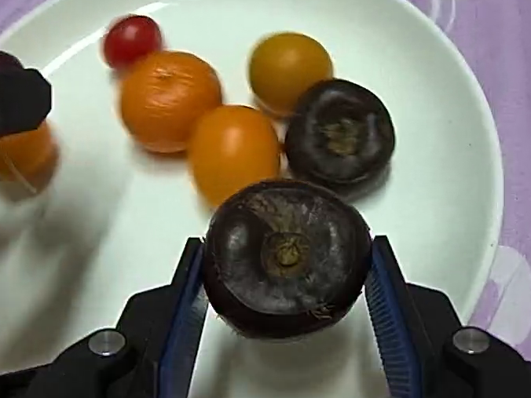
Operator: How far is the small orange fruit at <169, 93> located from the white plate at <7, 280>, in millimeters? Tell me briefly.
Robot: It's about 110 millimeters.
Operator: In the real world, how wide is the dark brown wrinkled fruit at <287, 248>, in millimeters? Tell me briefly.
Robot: 38 millimeters, roughly.
